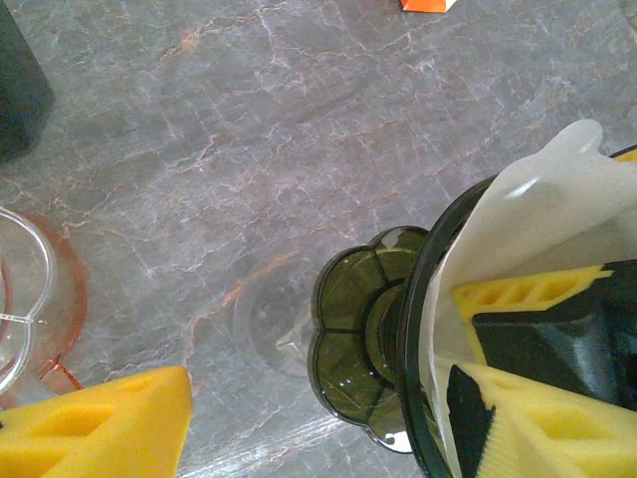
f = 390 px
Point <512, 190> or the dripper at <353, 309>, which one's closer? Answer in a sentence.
Looking at the dripper at <353, 309> and point <512, 190>, the camera sits closer to point <512, 190>.
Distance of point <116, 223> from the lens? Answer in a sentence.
In this image, the depth of point <116, 223> is roughly 0.240 m.
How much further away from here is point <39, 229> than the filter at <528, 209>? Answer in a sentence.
The offset in depth of point <39, 229> relative to the filter at <528, 209> is 0.114 m.
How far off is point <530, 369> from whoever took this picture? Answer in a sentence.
Point <530, 369> sits 0.111 m from the camera.
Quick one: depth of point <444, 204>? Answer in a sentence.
In camera coordinates, point <444, 204> has a depth of 0.339 m.
